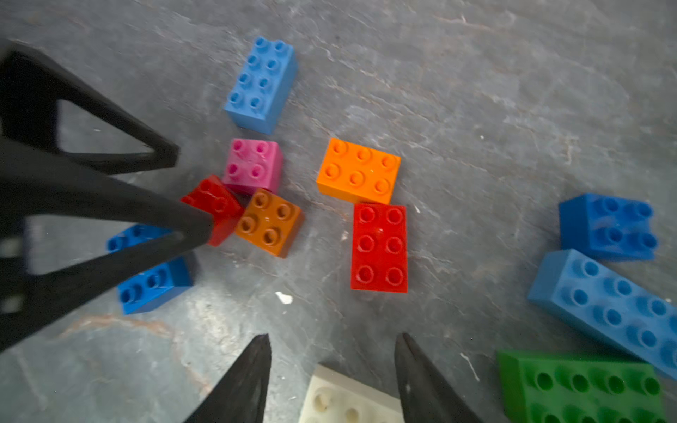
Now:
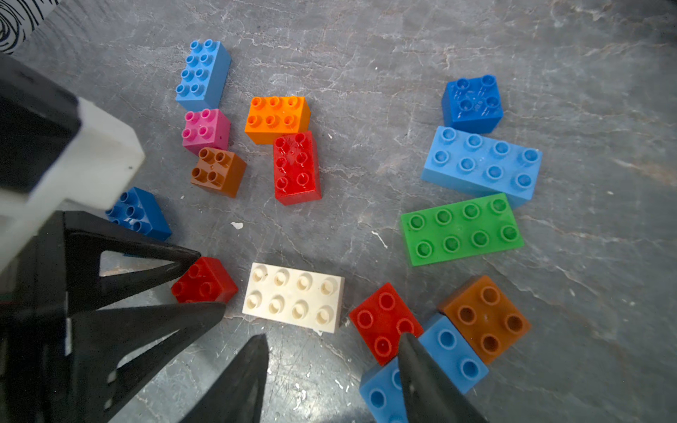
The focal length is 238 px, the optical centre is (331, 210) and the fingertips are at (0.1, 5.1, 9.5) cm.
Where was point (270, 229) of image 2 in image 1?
[328, 315]
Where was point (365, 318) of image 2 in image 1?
out of view
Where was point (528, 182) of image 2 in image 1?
out of view
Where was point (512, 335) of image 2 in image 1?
out of view
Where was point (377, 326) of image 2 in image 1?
out of view
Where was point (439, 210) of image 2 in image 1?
[575, 372]
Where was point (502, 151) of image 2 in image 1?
[658, 311]
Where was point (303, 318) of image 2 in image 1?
out of view
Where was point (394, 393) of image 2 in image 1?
out of view
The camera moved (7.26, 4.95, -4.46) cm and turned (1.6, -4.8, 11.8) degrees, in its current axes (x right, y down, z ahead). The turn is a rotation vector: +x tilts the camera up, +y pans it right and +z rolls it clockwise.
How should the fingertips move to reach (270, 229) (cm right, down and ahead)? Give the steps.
Match in image 1: (328, 315)
Lens distortion: small
With the camera's turn undone = (328, 315) rotated by (-1.6, 4.8, -11.8) degrees = (371, 320)
Shift in x = 371 - 270 = 101 px
Pixels from centre = 371 - 331 = 40 px
Depth = (focal length * move right - pixels from centre * move ahead) / shift = (238 * 7.26 - 40 * (-4.46)) / 101 = (1727.88 - (-178.4)) / 101 = 1906.28 / 101 = 18.9 cm
Right of the camera = (x - centre x) * depth / focal length = (270 - 331) * 18.9 / 238 = -4.8 cm
Down from the camera = (y - centre y) * depth / focal length = (229 - 210) * 18.9 / 238 = 1.5 cm
Offset = (right, down, depth) - fingertips = (-4.8, 1.5, 18.9) - (0.1, 5.1, 9.5) = (-4.9, -3.6, 9.4) cm
If I closed now, would that point be between the fingertips? no
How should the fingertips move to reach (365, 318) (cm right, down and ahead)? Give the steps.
Match in image 1: out of view, so can't triangulate
Depth by eye ≈ 14.2 cm
Right of the camera ≈ 2.0 cm
Down from the camera ≈ 6.0 cm
Offset = (right, down, depth) - fingertips = (2.0, 6.0, 14.2) - (0.1, 5.1, 9.5) = (1.9, 0.9, 4.7) cm
If I closed now, would that point be between the fingertips? no
